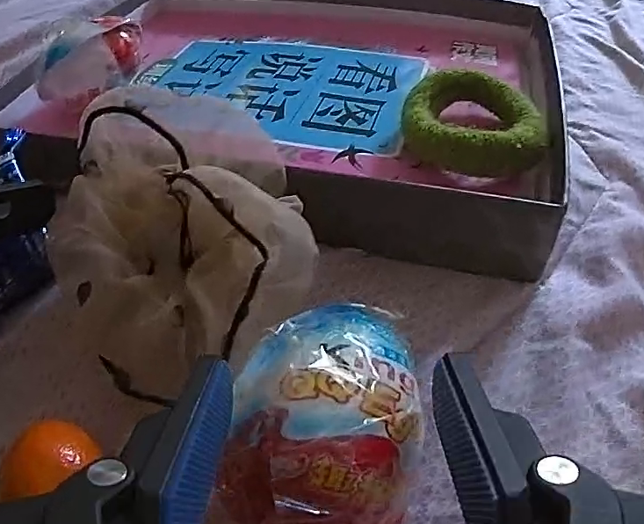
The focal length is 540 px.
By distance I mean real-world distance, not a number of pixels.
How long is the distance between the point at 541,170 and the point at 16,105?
0.29m

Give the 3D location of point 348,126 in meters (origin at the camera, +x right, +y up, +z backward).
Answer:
(0.013, 0.069, -0.267)

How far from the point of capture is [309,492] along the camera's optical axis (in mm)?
106

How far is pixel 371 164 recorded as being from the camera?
0.24 metres

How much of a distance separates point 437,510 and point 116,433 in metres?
0.10

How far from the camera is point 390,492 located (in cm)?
11.1

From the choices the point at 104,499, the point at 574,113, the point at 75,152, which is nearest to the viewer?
the point at 104,499

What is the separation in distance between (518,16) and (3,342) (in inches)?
14.06

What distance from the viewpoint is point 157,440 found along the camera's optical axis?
89mm

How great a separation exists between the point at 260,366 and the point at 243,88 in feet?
0.69

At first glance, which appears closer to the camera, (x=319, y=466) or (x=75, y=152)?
(x=319, y=466)

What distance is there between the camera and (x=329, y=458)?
0.11 metres

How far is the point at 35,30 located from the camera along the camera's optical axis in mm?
370

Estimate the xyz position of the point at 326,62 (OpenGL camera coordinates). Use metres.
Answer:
(0.002, 0.122, -0.317)

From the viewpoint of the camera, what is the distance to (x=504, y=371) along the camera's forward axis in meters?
0.17

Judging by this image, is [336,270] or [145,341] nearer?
[145,341]

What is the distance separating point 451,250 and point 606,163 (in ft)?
0.37

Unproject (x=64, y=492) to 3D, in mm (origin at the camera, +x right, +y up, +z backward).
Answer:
(-40, -36, -71)

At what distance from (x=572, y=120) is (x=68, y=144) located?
0.858 feet

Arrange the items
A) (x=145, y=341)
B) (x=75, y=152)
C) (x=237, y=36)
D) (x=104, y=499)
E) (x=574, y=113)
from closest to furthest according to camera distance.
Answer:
(x=104, y=499)
(x=145, y=341)
(x=75, y=152)
(x=574, y=113)
(x=237, y=36)

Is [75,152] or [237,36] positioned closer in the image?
[75,152]

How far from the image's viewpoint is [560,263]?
0.656 ft

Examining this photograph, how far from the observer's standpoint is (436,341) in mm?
177
